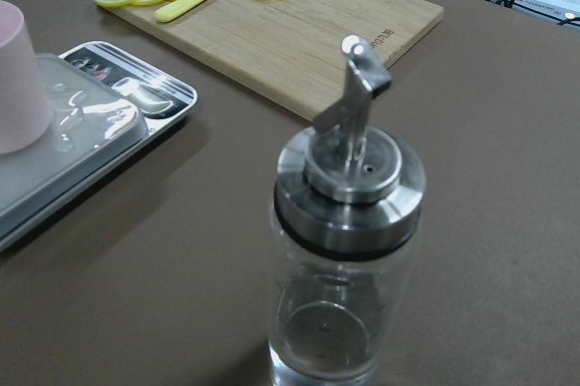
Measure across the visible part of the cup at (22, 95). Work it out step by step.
Real size ≈ 9.2 cm
Endpoints: (22, 13), (22, 148)
Apparent size = 148 − 13 = 135 px
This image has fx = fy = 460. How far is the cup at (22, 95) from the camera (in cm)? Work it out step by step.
Depth = focal length × real size / apparent size = 460 × 9.2 / 135 = 31.3 cm
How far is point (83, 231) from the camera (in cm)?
32.4
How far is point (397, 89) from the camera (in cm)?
44.8
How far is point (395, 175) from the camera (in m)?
0.15
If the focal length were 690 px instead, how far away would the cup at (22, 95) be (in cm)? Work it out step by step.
Depth = focal length × real size / apparent size = 690 × 9.2 / 135 = 47.0 cm
